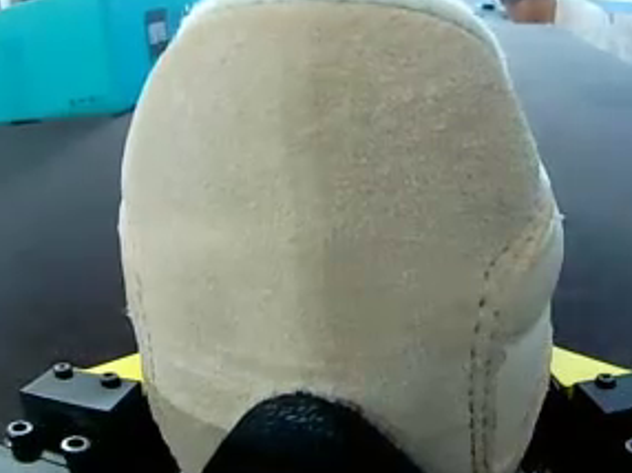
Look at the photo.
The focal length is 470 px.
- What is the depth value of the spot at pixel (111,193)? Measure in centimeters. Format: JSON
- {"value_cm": 28.9}
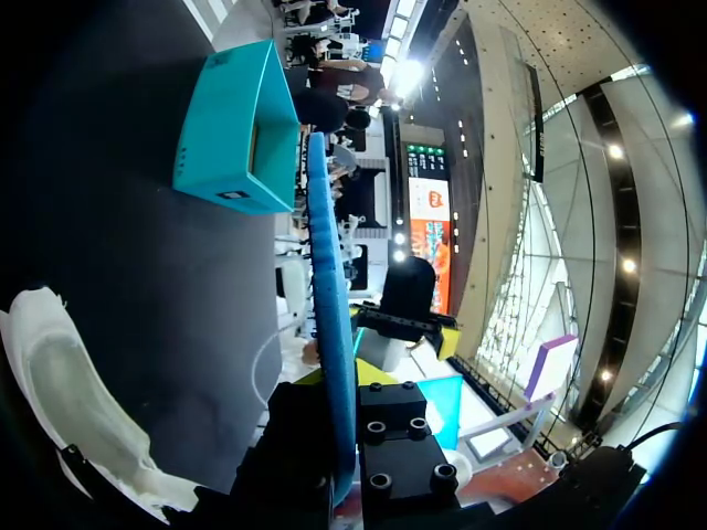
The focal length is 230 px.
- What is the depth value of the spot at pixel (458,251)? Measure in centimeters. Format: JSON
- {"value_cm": 594.2}
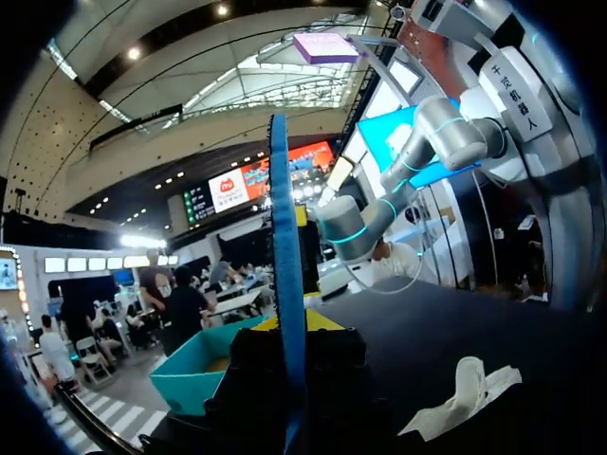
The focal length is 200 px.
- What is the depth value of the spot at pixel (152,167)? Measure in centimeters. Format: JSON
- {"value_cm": 427.5}
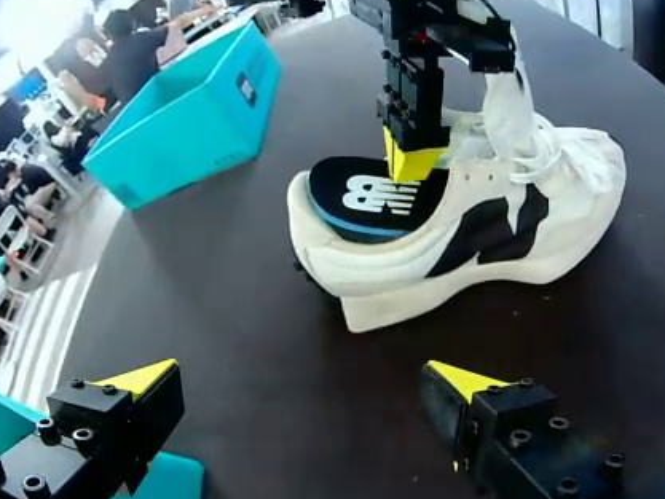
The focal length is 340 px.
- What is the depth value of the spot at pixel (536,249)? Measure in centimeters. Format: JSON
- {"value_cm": 20.2}
